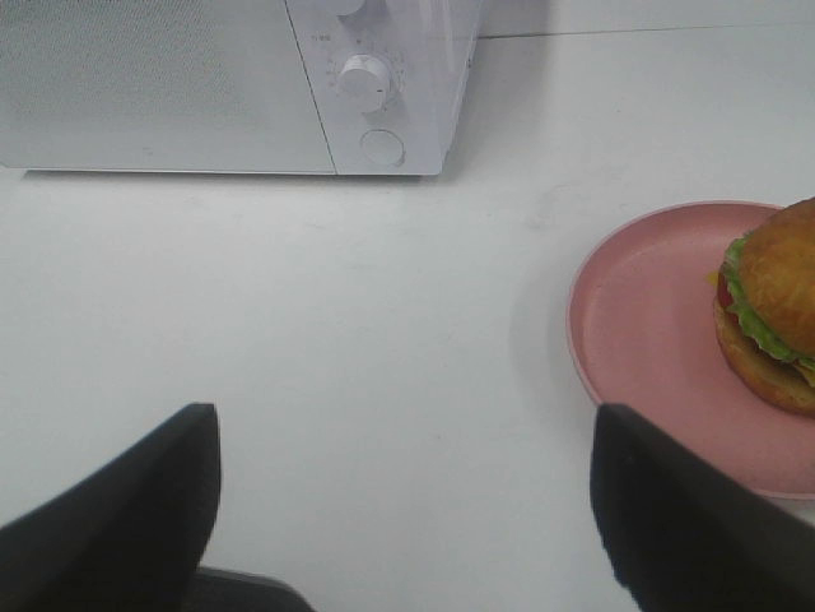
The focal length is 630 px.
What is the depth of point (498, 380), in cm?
41.4
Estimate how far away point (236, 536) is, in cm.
37.3
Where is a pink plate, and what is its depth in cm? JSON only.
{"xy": [643, 344], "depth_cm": 40.1}
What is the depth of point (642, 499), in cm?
10.1
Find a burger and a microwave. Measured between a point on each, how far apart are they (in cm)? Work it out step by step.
Burger: pixel (765, 296), depth ~ 32.9 cm
Microwave: pixel (159, 86), depth ~ 51.4 cm
Gap across the image ~ 41.6 cm
Depth gap = 51.4 - 32.9 = 18.5 cm
Distance = sqrt(gap across the image**2 + depth gap**2) = sqrt(41.6**2 + 18.5**2) = 45.5 cm
